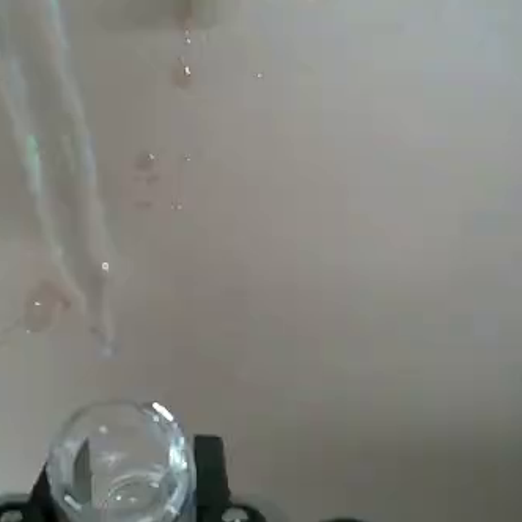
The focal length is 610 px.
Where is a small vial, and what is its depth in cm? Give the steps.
Pixel: (120, 469)
Edges: (50, 489), (193, 464)
Apparent size = sqrt((193 - 50)^2 + (489 - 464)^2) = 145 px
Real size: about 3.0 cm
Depth = focal length * real size / apparent size = 610 * 3.0 / 145 = 12.6 cm
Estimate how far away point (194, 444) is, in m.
0.145
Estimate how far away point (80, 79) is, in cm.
36.9
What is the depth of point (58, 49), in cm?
37.4
